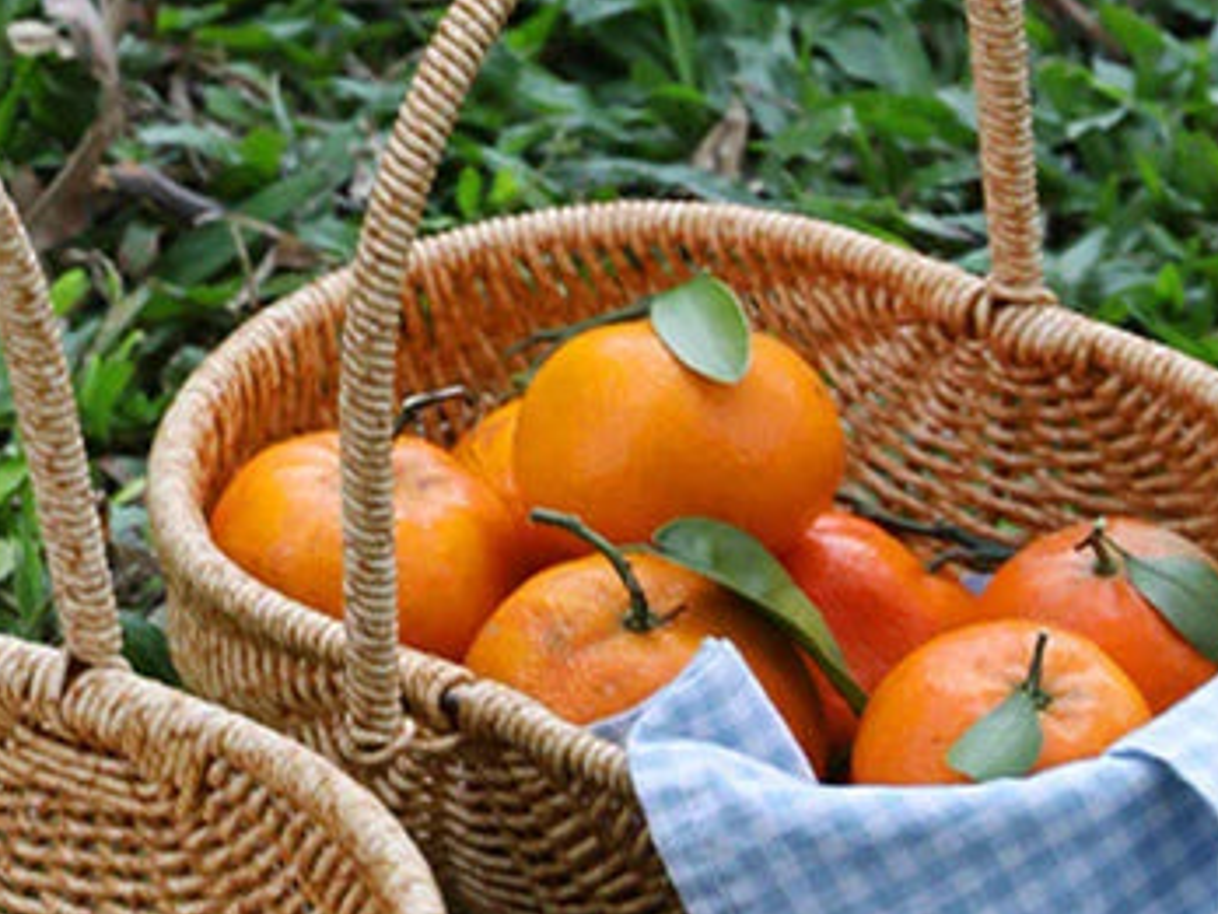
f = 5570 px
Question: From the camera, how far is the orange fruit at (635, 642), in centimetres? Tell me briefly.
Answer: From where the picture was taken, the orange fruit at (635, 642) is about 118 cm away.

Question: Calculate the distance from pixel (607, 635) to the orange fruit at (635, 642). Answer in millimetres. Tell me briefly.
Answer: Straight-line distance, pixel (607, 635) to the orange fruit at (635, 642): 7 mm.

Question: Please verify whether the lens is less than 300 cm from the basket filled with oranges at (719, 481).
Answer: yes

